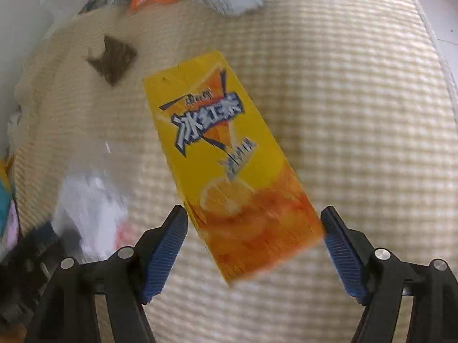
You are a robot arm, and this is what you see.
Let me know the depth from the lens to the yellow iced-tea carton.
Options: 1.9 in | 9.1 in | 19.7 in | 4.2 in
4.2 in
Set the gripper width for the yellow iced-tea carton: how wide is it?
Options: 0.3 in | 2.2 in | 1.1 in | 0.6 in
2.2 in
